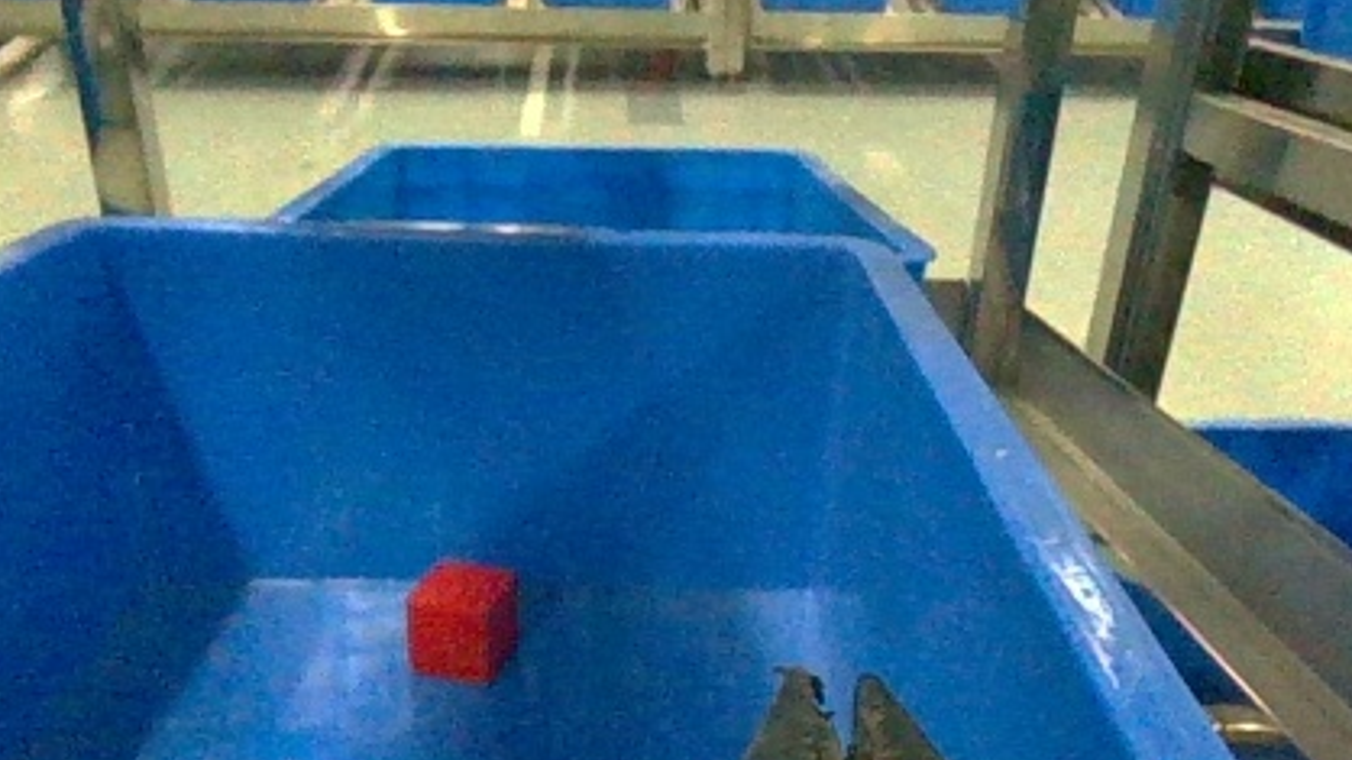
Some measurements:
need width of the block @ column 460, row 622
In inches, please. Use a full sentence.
Measured across, the block @ column 460, row 622 comes to 1.8 in.

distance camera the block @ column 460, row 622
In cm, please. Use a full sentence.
The z-distance from the camera to the block @ column 460, row 622 is 52.4 cm.

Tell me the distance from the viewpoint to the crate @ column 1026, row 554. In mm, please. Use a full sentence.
The crate @ column 1026, row 554 appears at a camera distance of 276 mm.

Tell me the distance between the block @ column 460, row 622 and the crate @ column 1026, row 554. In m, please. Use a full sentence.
The estimated distance from the crate @ column 1026, row 554 to the block @ column 460, row 622 is 0.303 m.

